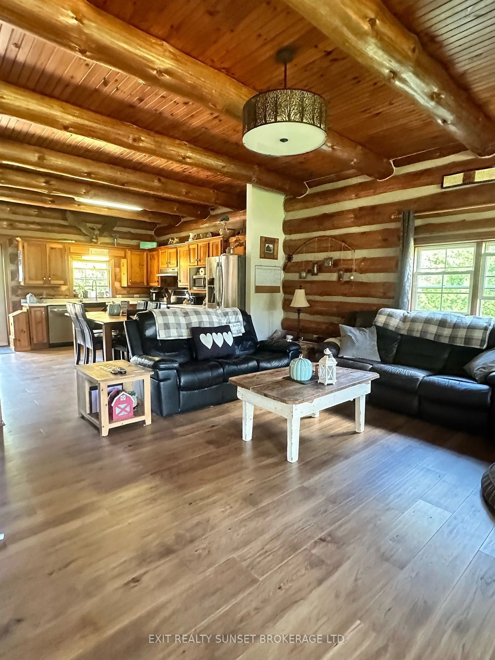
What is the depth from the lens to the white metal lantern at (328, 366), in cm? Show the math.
Edge pixels: (327, 347), (326, 385)
Physical span across the view ≈ 30.4 cm
Span in pixels = √((327 − 326)² + (385 − 347)²) = 38 px
Focal length ≈ 360 px
Depth = focal length × physical span ÷ span in pixels = 360 × 30.4 ÷ 38 = 288.0 cm
